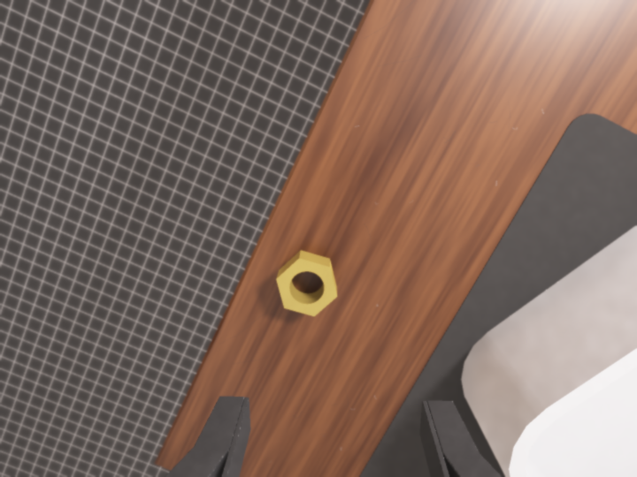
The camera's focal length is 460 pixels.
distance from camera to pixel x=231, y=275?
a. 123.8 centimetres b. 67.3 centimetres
a. 123.8 centimetres
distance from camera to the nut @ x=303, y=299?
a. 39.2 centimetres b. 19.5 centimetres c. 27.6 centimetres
c. 27.6 centimetres
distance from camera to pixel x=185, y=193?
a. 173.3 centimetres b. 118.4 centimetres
b. 118.4 centimetres
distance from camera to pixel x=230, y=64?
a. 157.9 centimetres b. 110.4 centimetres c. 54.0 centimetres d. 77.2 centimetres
b. 110.4 centimetres
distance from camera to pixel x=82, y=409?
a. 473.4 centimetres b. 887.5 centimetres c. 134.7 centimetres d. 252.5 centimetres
c. 134.7 centimetres
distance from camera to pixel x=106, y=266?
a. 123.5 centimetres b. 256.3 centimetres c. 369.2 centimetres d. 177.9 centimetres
a. 123.5 centimetres
